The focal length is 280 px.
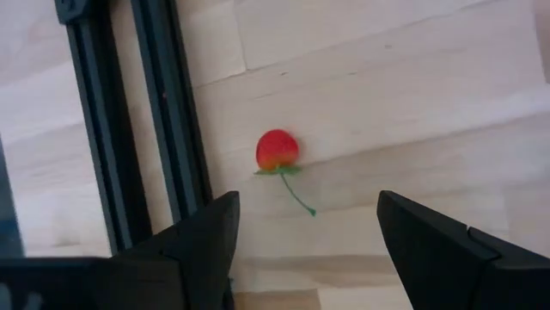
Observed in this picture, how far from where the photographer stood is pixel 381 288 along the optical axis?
161mm

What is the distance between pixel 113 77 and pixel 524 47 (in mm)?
246

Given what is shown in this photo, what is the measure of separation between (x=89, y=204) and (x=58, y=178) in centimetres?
3.6

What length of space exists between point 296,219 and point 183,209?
0.07 metres

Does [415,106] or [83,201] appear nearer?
[415,106]

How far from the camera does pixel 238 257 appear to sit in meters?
0.18

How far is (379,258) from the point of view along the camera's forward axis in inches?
6.33

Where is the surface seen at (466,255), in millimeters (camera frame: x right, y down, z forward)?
(42, 22, 61)

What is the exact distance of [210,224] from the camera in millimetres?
79

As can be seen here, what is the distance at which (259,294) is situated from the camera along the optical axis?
0.18 meters

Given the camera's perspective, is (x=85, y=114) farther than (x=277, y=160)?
Yes

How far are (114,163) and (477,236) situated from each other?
19.9cm

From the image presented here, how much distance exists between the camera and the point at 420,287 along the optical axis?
2.88 inches

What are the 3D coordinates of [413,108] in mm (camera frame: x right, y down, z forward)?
(75, -27, 153)

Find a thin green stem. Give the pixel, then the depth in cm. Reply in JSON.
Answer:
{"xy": [292, 193], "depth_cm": 17.1}

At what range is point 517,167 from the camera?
142mm

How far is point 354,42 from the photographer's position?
159mm
